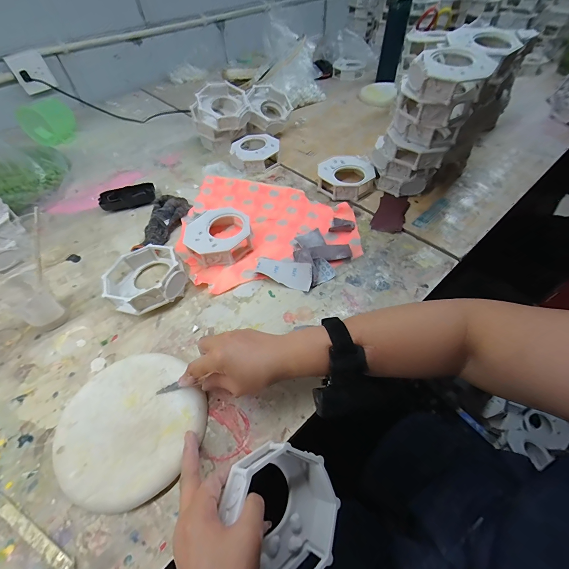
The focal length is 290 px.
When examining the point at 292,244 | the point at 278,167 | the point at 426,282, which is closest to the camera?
the point at 426,282

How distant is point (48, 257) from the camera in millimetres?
530

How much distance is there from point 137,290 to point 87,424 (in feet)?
0.670

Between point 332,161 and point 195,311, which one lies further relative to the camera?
point 332,161

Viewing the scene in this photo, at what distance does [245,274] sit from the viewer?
49.0cm

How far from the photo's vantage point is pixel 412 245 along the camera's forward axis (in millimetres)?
523

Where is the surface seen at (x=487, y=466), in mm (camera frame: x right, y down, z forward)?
(270, 241, 389)

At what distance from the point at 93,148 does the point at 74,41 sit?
398mm

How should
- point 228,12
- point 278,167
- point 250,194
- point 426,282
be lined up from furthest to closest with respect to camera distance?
point 228,12 > point 278,167 > point 250,194 > point 426,282

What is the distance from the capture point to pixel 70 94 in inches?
35.93

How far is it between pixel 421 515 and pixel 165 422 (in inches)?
13.81

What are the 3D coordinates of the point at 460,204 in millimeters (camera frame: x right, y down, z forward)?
(353, -161, 587)

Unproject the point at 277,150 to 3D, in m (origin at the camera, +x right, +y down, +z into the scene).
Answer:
(-0.016, -0.311, 0.681)

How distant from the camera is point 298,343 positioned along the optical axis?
1.018ft

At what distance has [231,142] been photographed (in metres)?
0.728

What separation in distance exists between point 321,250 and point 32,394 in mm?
451

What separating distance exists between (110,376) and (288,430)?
0.231m

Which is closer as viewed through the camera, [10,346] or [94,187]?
[10,346]

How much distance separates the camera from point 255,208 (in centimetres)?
60.0

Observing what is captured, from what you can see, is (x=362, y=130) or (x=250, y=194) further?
(x=362, y=130)

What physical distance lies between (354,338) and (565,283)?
0.933 meters

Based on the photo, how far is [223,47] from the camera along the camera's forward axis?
3.735 ft

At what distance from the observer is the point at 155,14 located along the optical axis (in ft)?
3.145
